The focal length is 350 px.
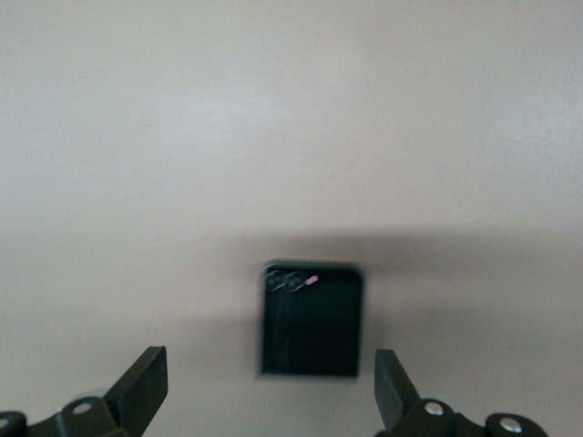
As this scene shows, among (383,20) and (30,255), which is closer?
(383,20)

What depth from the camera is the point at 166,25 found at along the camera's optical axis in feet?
0.772

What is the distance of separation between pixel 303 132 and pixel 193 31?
0.328 feet

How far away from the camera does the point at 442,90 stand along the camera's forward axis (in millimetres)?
239

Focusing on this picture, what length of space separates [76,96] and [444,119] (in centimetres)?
25.5

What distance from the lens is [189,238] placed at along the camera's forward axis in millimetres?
254

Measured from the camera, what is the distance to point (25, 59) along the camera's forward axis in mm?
238

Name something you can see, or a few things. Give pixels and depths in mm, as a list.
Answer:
- black flip phone (311, 320): 255 mm

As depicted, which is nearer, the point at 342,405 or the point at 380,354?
the point at 380,354

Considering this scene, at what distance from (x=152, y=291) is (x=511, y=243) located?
263 mm

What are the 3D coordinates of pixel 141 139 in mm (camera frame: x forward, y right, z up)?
(245, -106, 58)

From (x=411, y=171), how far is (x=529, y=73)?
10.2 centimetres

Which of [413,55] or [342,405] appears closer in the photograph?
[413,55]

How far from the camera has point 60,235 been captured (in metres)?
0.253

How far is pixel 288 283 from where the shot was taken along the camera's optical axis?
25.3 cm

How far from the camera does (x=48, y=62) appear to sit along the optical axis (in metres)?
0.238

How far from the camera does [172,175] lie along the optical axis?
24.8 centimetres

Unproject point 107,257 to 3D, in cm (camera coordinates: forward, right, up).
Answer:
(25.5, -13.6, -2.5)
